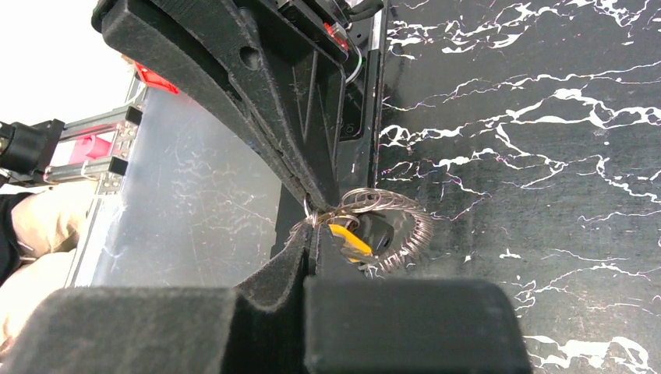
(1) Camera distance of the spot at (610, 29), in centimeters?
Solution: 31.0 centimeters
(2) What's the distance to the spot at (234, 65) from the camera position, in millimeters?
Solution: 136 millimeters
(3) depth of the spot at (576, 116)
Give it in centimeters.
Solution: 30.1 centimeters
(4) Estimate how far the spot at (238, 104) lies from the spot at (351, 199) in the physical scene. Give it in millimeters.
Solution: 74 millimeters
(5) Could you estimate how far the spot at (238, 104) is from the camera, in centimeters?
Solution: 15.1 centimeters
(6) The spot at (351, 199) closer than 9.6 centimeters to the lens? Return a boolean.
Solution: False
